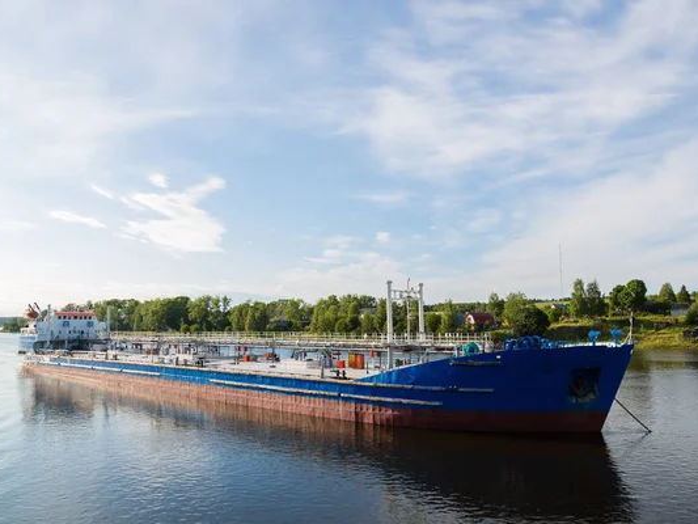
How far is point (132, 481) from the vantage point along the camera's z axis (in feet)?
85.3

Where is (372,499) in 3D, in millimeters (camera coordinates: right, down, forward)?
(1044, 10639, 23141)

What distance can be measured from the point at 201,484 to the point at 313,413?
14342 mm

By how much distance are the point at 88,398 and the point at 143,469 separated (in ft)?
98.7

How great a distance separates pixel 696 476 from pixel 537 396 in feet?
28.0

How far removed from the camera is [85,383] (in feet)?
215

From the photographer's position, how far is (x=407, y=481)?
25.1m

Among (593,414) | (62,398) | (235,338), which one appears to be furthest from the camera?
(235,338)

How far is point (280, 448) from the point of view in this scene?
103 feet

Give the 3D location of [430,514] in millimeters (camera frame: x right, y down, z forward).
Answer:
(3357, 10474, 21512)

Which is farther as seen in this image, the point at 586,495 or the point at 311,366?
the point at 311,366

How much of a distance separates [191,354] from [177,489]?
1599 inches

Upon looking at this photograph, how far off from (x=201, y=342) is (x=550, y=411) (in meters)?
52.4

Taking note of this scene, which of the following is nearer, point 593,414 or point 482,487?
point 482,487

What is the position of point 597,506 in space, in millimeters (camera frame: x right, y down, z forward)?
(10417, 10260, 21830)

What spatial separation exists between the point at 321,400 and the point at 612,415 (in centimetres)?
2176

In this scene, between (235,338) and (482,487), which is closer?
(482,487)

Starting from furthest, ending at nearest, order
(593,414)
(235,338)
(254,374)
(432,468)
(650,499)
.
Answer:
(235,338), (254,374), (593,414), (432,468), (650,499)

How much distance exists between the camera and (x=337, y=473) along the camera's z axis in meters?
26.7

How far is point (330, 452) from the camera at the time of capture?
99.5 feet

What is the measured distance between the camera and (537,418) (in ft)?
104

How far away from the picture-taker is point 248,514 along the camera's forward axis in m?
21.8

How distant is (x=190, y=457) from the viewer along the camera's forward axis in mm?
30098
